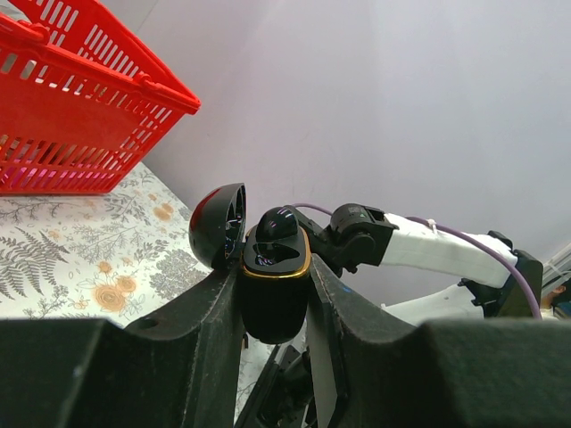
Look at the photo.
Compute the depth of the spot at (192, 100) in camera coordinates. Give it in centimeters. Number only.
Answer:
56.5
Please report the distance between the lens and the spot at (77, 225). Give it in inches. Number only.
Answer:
20.8
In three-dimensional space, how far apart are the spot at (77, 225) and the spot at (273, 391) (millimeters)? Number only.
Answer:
396
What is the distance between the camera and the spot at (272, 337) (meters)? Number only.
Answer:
0.127
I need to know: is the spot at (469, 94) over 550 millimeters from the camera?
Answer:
yes
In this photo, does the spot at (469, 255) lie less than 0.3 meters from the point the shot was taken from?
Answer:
no
